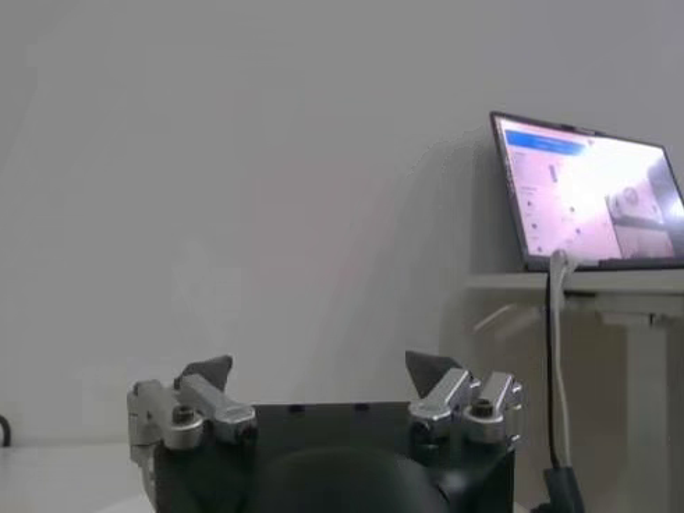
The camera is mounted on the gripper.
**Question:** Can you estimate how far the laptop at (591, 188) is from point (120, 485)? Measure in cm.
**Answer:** 78.5 cm

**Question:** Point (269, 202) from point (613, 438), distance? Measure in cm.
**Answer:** 70.0 cm

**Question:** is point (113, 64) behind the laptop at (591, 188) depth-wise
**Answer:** No

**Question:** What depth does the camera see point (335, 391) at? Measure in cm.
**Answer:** 64.7 cm

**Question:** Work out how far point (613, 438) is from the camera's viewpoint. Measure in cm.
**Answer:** 80.3 cm

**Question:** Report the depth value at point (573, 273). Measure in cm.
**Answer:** 51.2 cm

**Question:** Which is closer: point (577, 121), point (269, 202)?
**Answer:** Point (269, 202)

